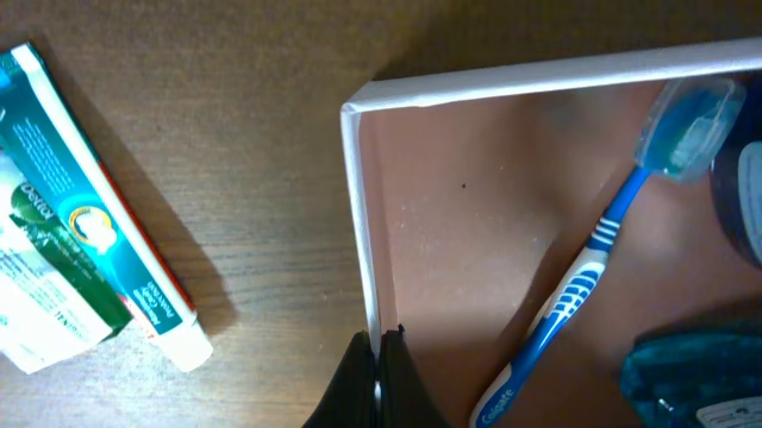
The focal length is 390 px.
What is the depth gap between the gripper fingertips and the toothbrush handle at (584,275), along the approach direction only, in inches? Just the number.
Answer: 2.7
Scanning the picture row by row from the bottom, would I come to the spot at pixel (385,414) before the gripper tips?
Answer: yes
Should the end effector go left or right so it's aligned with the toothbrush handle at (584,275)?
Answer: right
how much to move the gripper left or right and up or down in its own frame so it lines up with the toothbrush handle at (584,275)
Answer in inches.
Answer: 3.5 right / 1.0 down
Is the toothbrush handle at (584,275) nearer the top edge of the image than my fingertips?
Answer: yes
